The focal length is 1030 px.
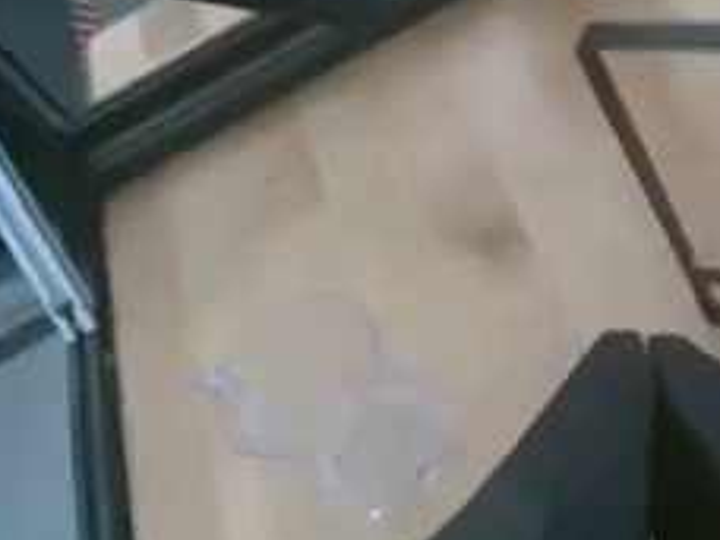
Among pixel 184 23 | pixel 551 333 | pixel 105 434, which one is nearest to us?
pixel 551 333

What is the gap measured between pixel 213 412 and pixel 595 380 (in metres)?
0.482

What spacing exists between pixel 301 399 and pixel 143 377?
109 millimetres

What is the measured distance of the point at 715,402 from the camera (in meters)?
0.083

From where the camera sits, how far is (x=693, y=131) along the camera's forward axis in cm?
50.4

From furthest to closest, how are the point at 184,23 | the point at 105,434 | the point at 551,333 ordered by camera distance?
the point at 184,23
the point at 105,434
the point at 551,333

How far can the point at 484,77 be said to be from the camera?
1.979 ft

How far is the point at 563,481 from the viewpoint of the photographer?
0.230ft

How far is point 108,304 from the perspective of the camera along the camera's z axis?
0.648 m

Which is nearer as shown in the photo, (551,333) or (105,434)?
(551,333)

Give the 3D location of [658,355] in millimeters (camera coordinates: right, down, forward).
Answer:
(28, 8, 94)

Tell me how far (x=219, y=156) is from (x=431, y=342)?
0.236 m

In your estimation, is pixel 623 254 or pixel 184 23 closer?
pixel 623 254

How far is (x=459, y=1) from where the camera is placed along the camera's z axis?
0.658 metres

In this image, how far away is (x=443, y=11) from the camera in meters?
0.658

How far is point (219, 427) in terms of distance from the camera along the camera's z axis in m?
0.548

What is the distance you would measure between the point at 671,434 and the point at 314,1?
58.9cm

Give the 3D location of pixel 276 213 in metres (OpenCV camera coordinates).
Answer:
(-0.046, -0.034, 0.622)

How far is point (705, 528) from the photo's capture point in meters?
0.079

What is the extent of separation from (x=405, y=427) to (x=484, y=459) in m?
0.047

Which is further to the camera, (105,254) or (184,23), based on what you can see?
(184,23)

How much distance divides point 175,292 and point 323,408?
0.483ft

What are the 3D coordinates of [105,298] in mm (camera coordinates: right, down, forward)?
(-146, 16, 653)
